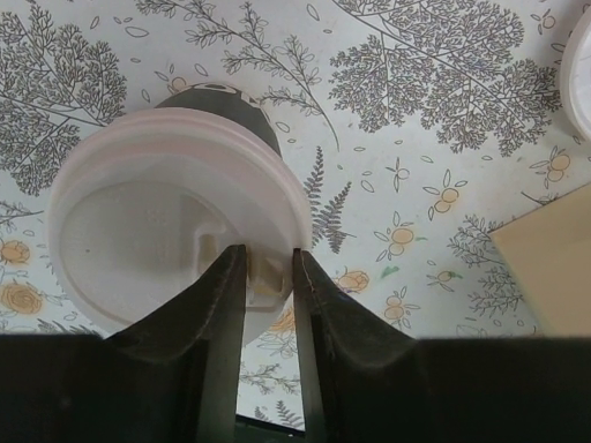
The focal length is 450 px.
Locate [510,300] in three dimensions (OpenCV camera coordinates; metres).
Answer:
(0.141, 0.052, 0.304)

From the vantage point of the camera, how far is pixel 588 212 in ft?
0.798

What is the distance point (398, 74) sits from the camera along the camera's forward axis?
22.9cm

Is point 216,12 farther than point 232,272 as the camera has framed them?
Yes

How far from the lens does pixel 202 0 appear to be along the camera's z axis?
8.26 inches

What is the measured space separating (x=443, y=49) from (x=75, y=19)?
7.18 inches

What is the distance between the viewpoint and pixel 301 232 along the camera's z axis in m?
0.147

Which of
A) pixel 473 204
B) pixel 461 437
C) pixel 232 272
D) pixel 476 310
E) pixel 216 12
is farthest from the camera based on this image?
pixel 476 310

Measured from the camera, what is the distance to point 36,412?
3.0 centimetres

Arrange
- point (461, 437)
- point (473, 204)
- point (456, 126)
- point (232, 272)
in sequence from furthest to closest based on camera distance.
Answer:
point (473, 204), point (456, 126), point (232, 272), point (461, 437)

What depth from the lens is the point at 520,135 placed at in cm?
24.6

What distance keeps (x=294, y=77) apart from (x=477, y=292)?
18.3 centimetres

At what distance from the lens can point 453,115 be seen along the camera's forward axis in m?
0.240

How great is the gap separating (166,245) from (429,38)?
0.162 metres

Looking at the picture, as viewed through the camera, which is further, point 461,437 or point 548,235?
point 548,235

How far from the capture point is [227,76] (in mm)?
229

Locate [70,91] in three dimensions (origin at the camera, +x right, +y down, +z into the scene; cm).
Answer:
(-11.9, -6.9, 23.1)

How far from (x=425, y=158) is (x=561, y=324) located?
0.340 feet

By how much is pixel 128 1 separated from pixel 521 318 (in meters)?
0.306

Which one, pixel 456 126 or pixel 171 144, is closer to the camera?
pixel 171 144

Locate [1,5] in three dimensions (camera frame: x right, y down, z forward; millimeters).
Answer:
(-144, -106, 209)

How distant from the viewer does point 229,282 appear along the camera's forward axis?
10.9 cm

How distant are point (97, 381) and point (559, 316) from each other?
227 millimetres
